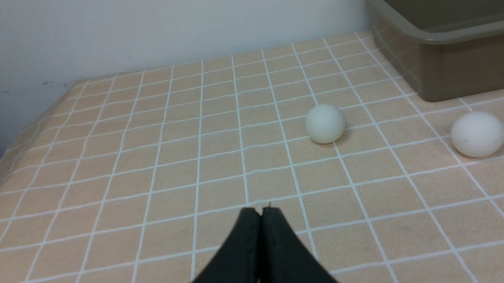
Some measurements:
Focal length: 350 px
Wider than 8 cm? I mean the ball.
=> no
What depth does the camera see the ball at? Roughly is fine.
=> 34 cm
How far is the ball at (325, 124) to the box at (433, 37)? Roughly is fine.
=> 12 cm
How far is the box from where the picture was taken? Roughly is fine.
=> 31 cm
